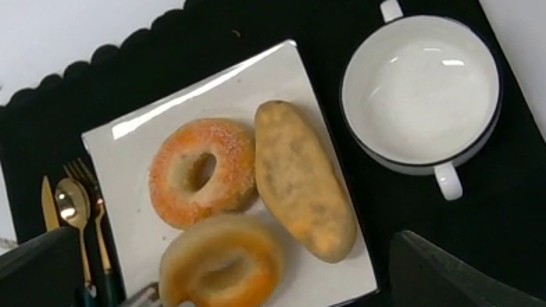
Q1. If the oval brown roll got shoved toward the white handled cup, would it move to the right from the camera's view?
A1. yes

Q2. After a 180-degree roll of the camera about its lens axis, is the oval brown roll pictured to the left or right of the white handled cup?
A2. right

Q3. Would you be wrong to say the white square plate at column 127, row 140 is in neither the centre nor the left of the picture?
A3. yes

